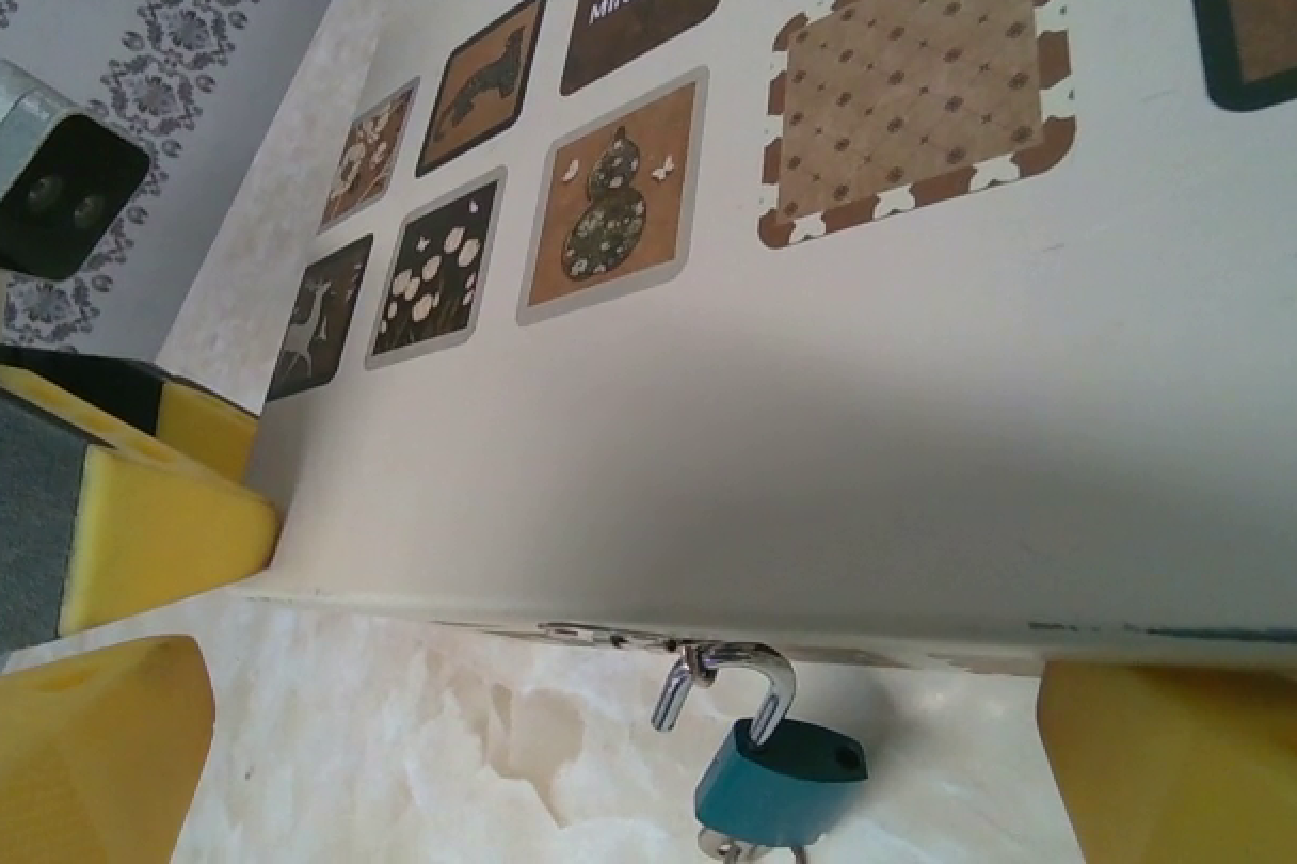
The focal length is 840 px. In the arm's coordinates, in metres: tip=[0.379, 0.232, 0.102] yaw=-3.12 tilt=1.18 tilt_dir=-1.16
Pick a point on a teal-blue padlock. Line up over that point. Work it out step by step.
Teal-blue padlock: at (783, 777)
Going straight down, the gripper lands at: (966, 758)
Error right in the picture ≈ -0.023 m
Error up in the picture ≈ -0.004 m
Picture right, in the arm's axes = (cos(yaw), sin(yaw)) = (cos(-3.12), sin(-3.12)) = (-1.000, -0.022)
Picture up, in the arm's axes = (-sin(yaw), cos(yaw)) = (0.022, -1.000)
Move = error right * picture right + error up * picture up = -0.023 * (-1.000, -0.022) + (-0.004) * (0.022, -1.000) = (0.023, 0.005) m
New position = tip + move = (0.379, 0.232) + (0.023, 0.005) = (0.402, 0.237) m
Distance to move = sqrt(0.023^2 + 0.005^2) = 0.024 m
Lined up before moving (within 0.02 m)? 0.024 >= 0.02, so no
